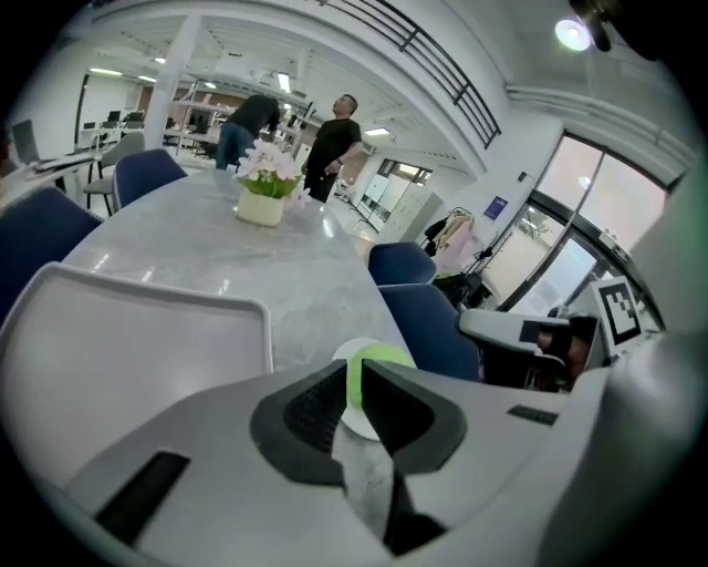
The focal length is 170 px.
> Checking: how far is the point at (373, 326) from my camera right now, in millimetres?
About 324 millimetres
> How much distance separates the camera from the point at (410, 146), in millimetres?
About 3886 millimetres
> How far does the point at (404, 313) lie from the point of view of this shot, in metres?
About 0.415 metres
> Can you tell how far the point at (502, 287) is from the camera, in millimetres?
About 2306 millimetres
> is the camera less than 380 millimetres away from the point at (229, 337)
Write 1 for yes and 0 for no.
1
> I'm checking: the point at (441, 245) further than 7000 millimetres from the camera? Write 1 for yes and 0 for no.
0
